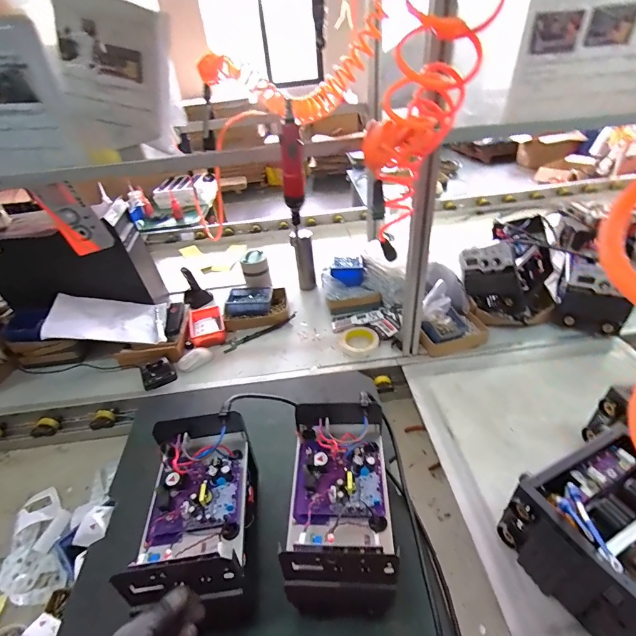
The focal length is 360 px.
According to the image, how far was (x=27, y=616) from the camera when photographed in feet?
2.08

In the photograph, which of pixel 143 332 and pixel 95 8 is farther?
pixel 143 332

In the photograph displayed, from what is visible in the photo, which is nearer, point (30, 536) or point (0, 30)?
point (0, 30)

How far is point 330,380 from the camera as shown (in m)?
0.92

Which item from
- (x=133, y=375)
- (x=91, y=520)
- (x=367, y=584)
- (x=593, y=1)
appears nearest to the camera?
(x=367, y=584)

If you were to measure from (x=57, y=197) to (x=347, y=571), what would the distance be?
29.19 inches

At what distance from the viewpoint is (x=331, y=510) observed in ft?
1.71

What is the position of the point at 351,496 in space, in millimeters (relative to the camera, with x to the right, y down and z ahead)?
(50, 264, 530)

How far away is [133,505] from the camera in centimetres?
67.6

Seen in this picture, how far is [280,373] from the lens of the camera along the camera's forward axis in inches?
37.21

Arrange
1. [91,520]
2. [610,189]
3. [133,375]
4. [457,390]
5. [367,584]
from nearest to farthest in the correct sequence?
[367,584] → [91,520] → [457,390] → [133,375] → [610,189]

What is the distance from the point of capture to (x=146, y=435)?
0.79 meters

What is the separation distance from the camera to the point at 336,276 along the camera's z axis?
1.12 metres

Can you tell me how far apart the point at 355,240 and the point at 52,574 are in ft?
5.10

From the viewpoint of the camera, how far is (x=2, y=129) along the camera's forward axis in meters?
0.55

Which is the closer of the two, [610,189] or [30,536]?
[30,536]

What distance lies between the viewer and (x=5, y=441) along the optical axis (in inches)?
34.73

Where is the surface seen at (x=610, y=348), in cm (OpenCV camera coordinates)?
(76.5, 7.9, 93.2)

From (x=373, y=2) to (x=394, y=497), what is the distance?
1121 mm

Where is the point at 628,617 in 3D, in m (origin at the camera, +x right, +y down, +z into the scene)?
(0.388, 0.375, 0.447)

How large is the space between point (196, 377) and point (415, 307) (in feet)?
2.00

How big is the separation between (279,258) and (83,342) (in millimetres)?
905

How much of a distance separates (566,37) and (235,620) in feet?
3.44
